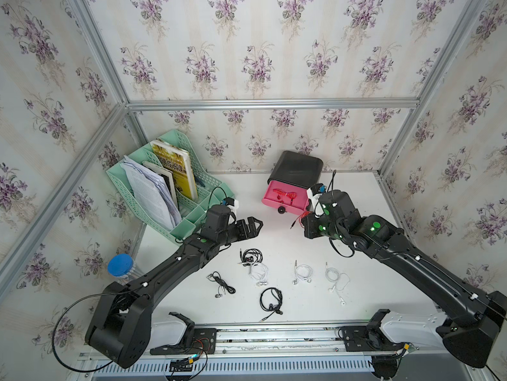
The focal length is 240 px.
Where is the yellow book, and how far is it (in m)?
(177, 160), 0.933 m
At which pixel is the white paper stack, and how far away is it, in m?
(149, 187), 0.848 m
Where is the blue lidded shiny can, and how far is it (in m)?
(118, 263), 0.713 m
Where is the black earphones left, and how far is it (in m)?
(215, 276), 0.882 m
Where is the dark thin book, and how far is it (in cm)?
(166, 174), 92.9 cm
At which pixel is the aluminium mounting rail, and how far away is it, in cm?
(257, 338), 76.5 cm
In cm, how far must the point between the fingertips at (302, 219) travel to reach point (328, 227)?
15.8
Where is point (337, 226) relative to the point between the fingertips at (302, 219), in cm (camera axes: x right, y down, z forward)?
4.3, -0.9, -22.1
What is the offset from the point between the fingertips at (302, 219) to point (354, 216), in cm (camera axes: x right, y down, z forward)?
8.5, -2.9, -20.7
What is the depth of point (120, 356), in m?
0.403
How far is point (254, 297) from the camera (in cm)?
84.1
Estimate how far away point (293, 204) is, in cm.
94.4
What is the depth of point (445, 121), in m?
0.861
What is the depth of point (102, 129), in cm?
82.1
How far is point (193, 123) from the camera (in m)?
1.054
